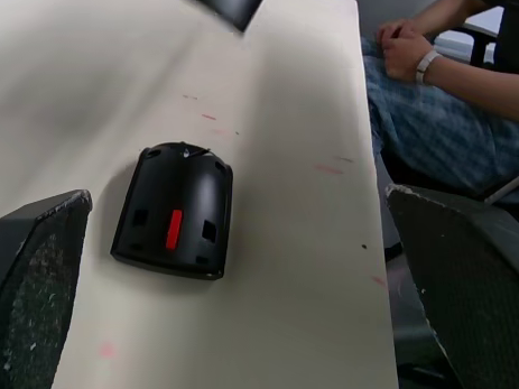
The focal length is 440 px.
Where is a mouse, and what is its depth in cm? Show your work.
Location: (173, 225)
Endpoints: (125, 199), (230, 217)
Size in the image = √((230 − 125)² + (217 − 199)²) = 107 px
True size ≈ 5.6 cm
Depth = focal length × true size ÷ size in the image = 440 × 5.6 ÷ 107 = 23.0 cm
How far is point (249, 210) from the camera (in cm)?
27.1
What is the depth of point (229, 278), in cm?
22.8
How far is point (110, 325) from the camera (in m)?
0.195
